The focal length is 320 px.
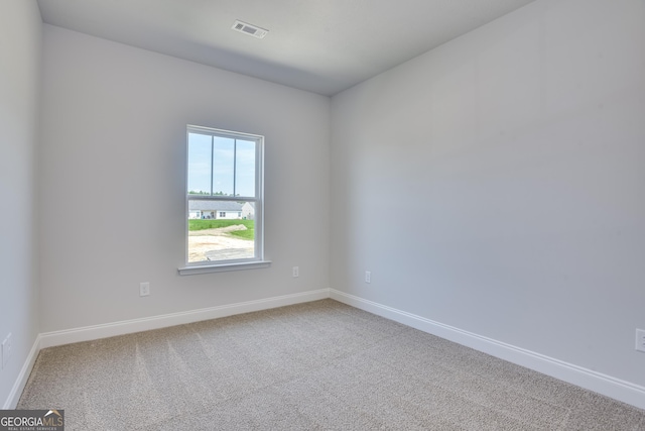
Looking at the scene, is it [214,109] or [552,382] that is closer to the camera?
[552,382]

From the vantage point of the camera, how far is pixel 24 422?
160 cm

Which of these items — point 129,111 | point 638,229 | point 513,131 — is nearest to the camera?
point 638,229

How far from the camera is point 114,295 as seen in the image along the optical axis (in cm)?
283

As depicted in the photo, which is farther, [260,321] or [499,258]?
[260,321]

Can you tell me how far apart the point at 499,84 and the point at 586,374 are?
2088 millimetres

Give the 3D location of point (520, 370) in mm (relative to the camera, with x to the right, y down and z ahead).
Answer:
(1390, 1090, 2250)

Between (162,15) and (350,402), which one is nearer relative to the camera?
(350,402)

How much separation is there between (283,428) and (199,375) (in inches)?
32.3

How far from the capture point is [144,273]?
9.75ft

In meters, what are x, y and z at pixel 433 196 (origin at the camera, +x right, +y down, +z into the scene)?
(1.02, -0.18, 2.95)

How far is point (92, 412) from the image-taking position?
175cm

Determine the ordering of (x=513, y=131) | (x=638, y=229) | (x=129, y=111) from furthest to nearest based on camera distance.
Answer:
(x=129, y=111) > (x=513, y=131) > (x=638, y=229)

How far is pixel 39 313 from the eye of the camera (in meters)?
2.54

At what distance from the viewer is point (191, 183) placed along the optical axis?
3266mm

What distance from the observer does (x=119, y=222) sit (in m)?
2.85

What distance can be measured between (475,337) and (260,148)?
9.39 feet

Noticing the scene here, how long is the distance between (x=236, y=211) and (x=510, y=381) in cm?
288

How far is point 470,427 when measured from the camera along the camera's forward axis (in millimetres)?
1649

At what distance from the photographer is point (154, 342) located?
269 cm

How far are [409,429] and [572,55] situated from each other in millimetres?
2485

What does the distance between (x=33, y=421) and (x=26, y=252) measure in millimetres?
1080

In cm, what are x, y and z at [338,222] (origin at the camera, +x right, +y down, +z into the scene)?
(20, 9, 405)
